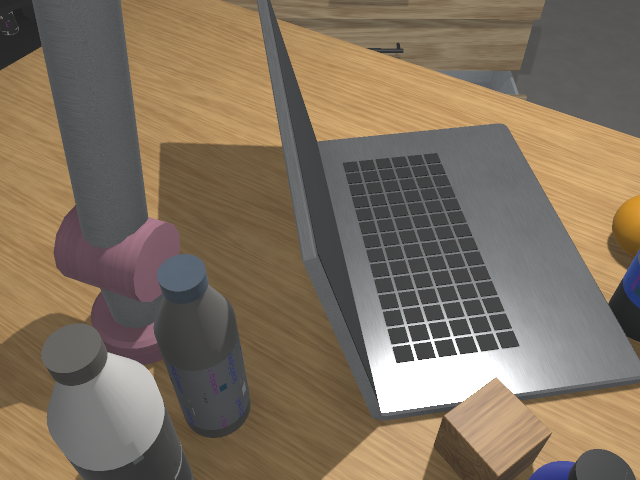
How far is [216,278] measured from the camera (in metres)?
0.611

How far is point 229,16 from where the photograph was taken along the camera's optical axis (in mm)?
952

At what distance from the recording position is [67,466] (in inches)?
19.16

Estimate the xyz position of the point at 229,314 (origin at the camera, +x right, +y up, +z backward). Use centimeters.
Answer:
(-6.2, -5.1, -42.2)

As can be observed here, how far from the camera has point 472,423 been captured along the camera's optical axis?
451 mm

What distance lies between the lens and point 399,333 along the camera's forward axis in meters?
0.553

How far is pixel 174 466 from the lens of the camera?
0.415 metres

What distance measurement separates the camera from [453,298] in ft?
1.899

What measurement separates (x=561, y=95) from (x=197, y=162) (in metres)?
1.650

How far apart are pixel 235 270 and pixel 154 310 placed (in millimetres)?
111

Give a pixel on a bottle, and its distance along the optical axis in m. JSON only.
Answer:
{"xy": [108, 412], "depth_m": 0.338}

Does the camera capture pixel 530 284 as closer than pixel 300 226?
No

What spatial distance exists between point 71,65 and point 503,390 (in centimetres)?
37.5

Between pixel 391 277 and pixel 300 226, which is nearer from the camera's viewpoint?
pixel 300 226

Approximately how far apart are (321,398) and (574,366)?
0.719ft

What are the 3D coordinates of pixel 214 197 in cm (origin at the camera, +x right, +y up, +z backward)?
(-11.7, 4.7, -68.7)

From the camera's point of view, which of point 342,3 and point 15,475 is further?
point 342,3

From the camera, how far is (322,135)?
76.0 cm
